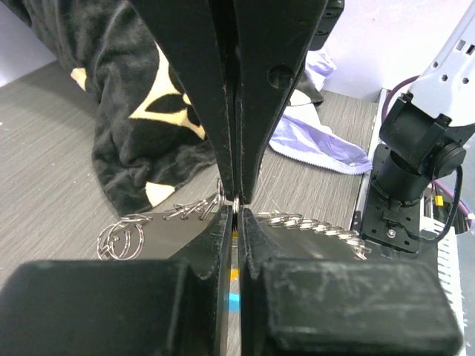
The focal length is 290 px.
Query: Figure out the distance from the fingertips to the yellow tag at column 439, row 200.
Result: 40.7 cm
